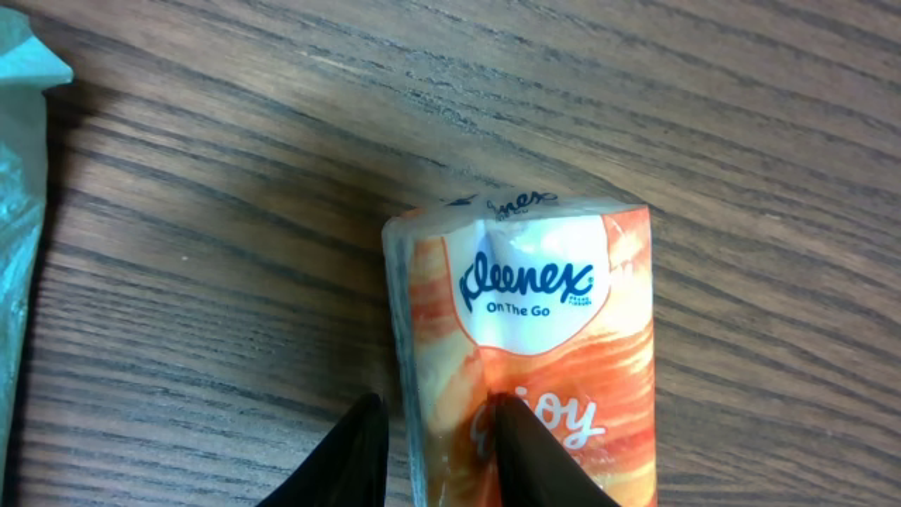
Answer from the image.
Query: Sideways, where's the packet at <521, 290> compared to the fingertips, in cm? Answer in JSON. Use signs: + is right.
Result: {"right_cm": 1.4}
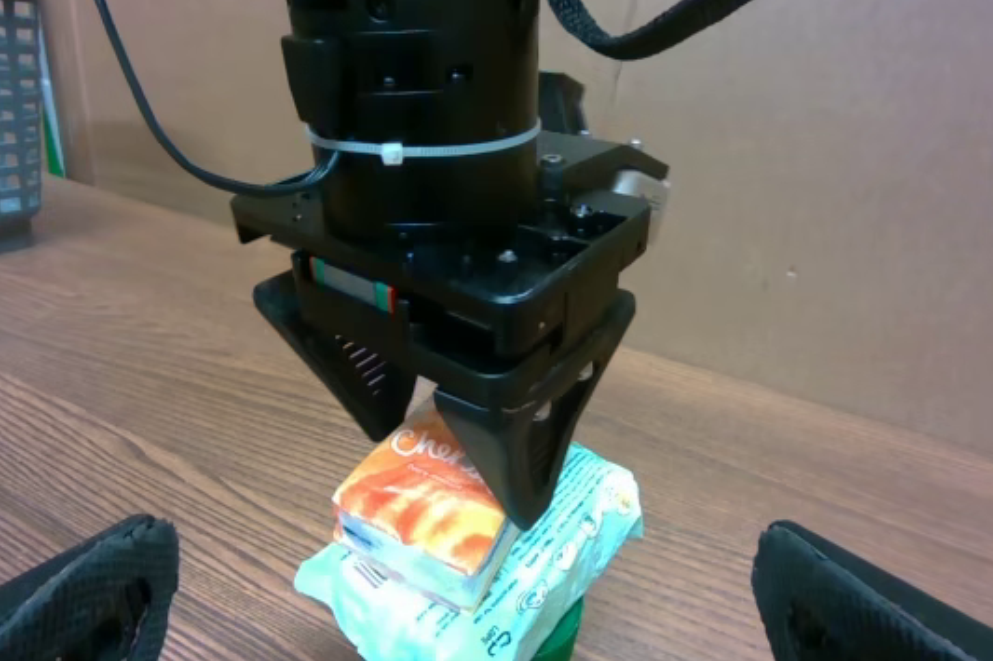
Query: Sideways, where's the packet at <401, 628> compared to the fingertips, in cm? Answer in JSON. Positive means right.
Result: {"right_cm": -2.1}
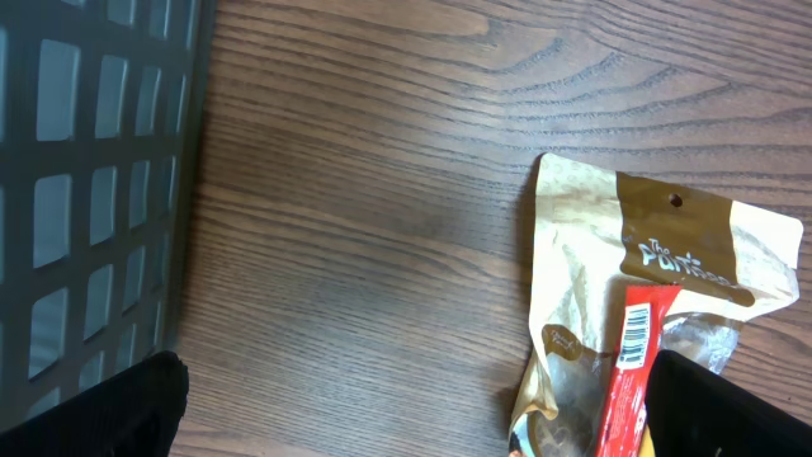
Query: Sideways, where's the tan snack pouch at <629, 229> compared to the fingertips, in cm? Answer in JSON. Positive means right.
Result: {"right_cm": 11.7}
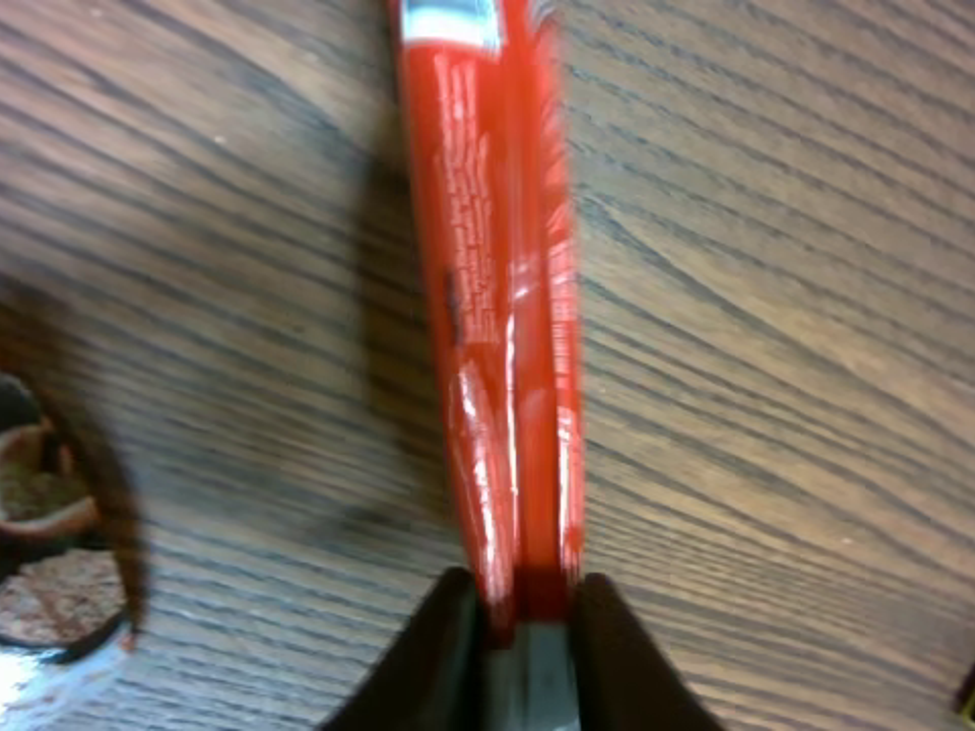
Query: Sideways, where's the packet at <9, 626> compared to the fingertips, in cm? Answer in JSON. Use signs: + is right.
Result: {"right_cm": -7.4}
